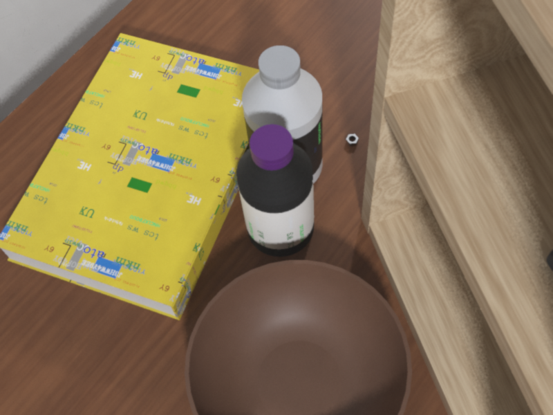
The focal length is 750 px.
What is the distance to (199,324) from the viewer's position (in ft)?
1.772

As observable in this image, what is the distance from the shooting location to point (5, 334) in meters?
0.599

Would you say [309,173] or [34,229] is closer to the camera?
[309,173]

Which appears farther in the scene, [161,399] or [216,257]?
[216,257]

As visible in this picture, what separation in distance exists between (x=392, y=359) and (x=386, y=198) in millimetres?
123

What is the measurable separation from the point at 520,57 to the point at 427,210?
0.178 meters

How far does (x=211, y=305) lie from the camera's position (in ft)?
1.794

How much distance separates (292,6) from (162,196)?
0.841 ft

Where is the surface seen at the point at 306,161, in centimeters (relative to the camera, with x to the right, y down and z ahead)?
(2.2, -3.4, 54.7)

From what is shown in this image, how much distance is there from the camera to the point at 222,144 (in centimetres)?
63.7

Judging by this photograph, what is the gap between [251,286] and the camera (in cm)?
56.5

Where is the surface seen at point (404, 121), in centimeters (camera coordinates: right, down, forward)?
(7.7, -5.2, 44.9)

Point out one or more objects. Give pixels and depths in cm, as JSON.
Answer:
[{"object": "book", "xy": [137, 177], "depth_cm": 62.6}, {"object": "bottle", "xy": [276, 192], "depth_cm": 53.3}]

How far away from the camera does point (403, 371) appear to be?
52.4cm

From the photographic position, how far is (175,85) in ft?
2.198

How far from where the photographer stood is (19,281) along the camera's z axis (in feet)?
2.035

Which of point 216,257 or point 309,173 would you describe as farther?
point 216,257

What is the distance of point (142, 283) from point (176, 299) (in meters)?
0.031
